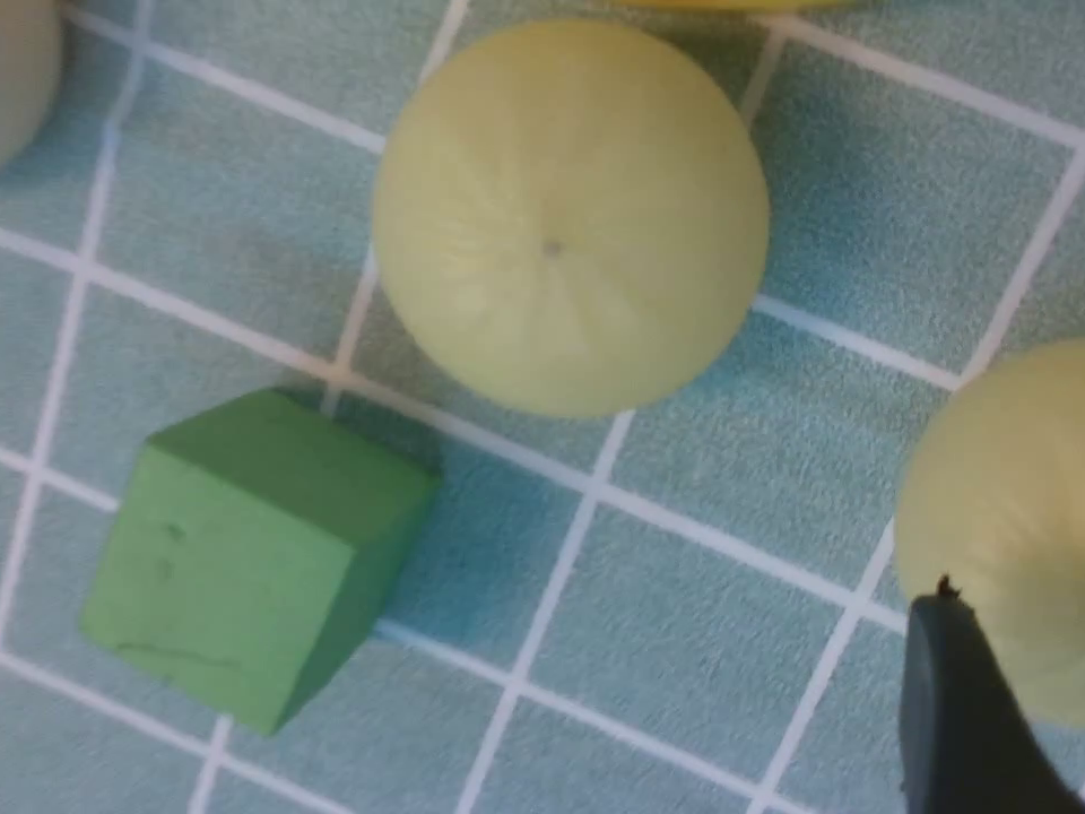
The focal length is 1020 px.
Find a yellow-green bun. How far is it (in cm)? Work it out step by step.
Location: (571, 210)
Opposite edges: (374, 218), (767, 218)
Size in pixels = 767 - 374 = 393 px
True size ~ 5.3 cm
Distance = focal length * true size / size in pixels = 1020 * 5.3 / 393 = 13.8 cm
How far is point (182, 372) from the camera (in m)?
0.18
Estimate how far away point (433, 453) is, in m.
0.18
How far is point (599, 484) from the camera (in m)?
0.17
